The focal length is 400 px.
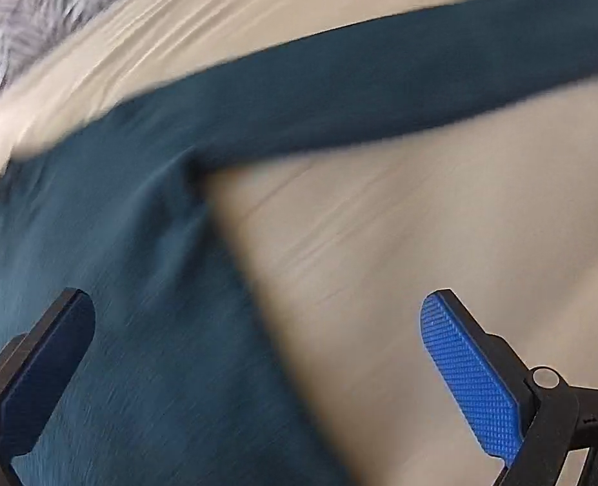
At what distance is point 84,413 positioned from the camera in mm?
204

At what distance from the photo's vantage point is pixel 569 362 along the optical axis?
141 millimetres

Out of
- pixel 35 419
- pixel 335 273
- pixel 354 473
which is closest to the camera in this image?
pixel 35 419

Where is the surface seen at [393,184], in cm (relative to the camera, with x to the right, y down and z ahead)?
(5.1, -3.0, 20.9)

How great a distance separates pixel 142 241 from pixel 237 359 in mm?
108

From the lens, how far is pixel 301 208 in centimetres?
22.4

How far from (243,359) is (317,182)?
106mm

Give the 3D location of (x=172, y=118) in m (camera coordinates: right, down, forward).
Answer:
(-0.103, -0.101, 0.303)

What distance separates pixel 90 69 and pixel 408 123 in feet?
1.471

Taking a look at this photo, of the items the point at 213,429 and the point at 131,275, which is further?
the point at 131,275

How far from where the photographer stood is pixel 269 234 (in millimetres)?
224

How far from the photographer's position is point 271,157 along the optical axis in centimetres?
24.9

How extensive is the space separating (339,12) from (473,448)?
0.322 metres

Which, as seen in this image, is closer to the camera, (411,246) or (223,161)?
(411,246)

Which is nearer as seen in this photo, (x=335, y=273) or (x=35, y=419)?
(x=35, y=419)

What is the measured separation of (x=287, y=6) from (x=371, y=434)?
35.0cm

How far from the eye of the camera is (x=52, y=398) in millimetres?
77

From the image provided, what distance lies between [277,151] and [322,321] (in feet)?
0.361

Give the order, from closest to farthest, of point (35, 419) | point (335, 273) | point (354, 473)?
point (35, 419) → point (354, 473) → point (335, 273)

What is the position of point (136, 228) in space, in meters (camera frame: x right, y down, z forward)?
(-0.110, -0.008, 0.256)

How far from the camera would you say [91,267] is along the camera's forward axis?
0.257 meters

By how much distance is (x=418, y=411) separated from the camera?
15.7cm

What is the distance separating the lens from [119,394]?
0.204m
